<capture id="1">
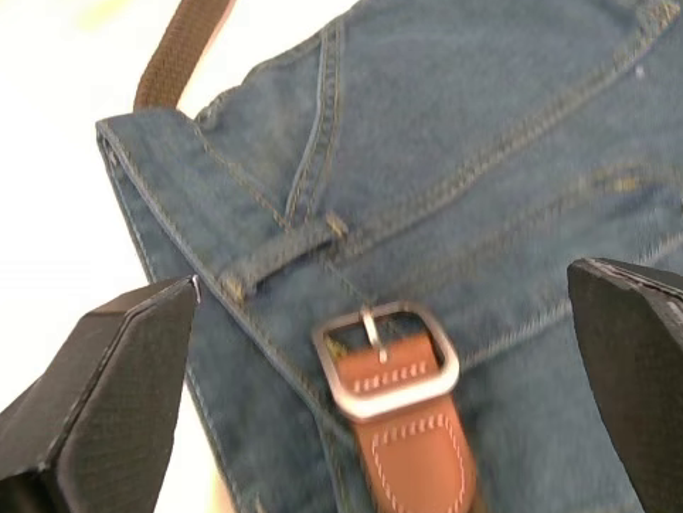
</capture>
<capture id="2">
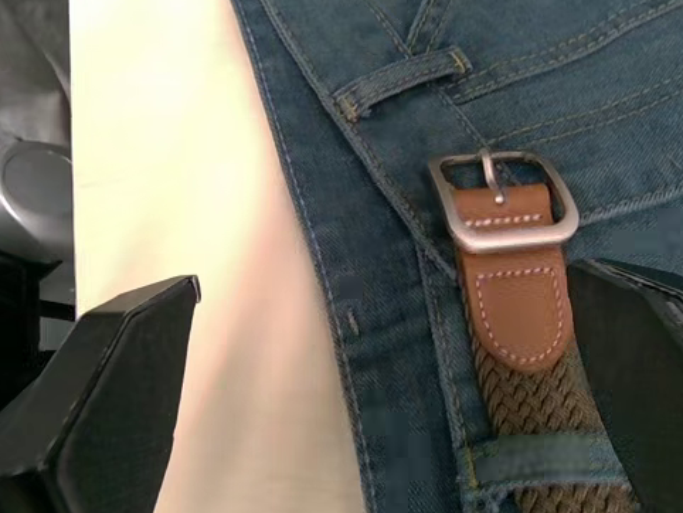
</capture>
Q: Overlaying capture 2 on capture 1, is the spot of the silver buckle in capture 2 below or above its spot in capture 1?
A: above
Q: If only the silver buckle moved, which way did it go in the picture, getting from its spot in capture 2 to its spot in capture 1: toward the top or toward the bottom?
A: toward the bottom
